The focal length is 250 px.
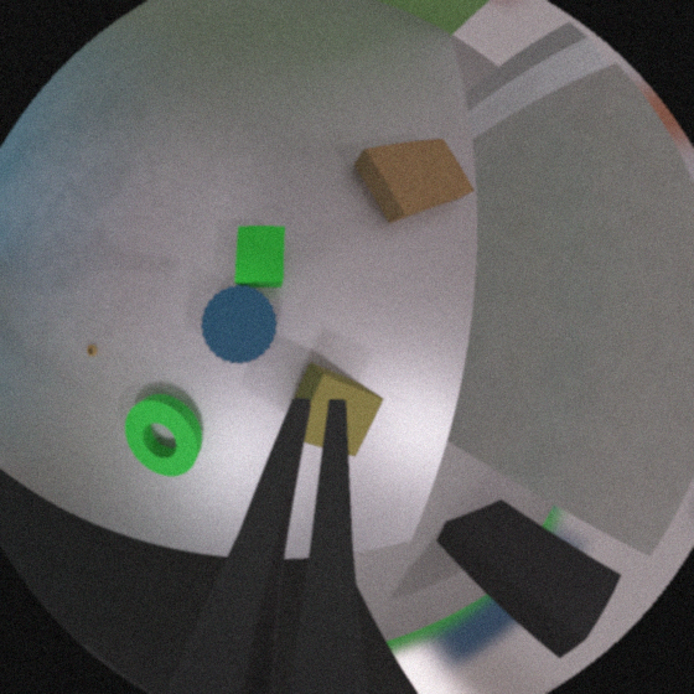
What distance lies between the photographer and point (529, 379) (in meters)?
0.471

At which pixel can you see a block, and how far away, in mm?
(335, 388), 160 mm

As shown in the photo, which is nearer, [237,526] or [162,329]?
[162,329]

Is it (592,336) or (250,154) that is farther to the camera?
(592,336)

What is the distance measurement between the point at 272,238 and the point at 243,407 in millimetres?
133

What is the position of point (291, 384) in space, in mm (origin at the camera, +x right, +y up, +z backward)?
(-45, -31, -199)

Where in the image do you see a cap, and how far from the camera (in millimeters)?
[238,324], 158 millimeters

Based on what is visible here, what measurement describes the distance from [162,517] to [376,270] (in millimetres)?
334

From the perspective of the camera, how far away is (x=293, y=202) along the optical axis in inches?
7.19

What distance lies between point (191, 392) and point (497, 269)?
0.743 m

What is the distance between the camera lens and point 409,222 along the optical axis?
0.218 meters

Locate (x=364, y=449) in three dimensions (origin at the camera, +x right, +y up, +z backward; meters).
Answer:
(0.017, -0.099, -0.227)

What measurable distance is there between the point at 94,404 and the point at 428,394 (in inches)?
13.11

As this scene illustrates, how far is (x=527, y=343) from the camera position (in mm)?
490

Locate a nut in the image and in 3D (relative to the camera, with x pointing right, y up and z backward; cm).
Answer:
[89, 350], at (-22.6, -0.3, -13.4)

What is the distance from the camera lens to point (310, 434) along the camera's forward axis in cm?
15.8

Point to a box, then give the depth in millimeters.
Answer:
(412, 176), 183 millimeters

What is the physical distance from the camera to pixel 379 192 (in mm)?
192

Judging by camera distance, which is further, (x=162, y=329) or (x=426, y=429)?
(x=426, y=429)

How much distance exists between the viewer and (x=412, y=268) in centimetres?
22.3

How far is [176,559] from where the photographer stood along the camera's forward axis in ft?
1.071
